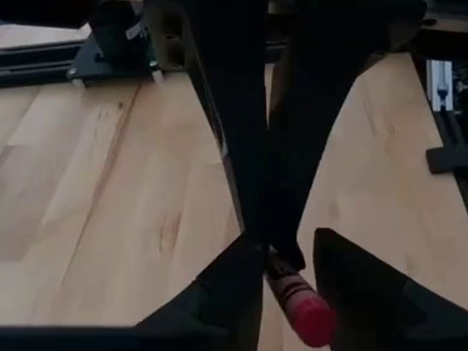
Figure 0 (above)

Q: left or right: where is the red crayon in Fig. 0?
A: right
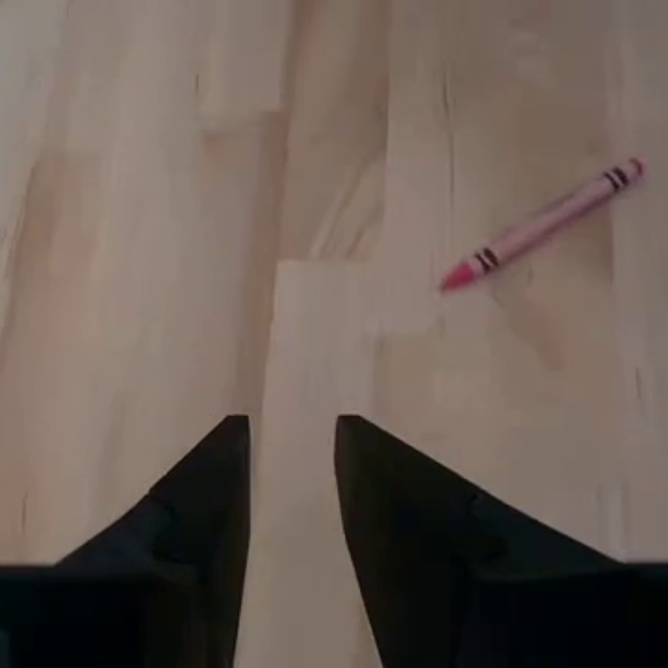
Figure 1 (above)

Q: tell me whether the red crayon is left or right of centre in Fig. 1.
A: right
